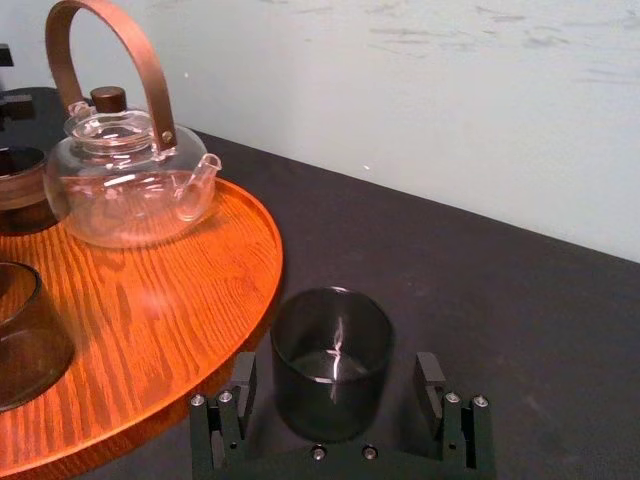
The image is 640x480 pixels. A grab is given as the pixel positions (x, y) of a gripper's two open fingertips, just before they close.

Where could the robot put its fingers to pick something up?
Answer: [[254, 356], [408, 371]]

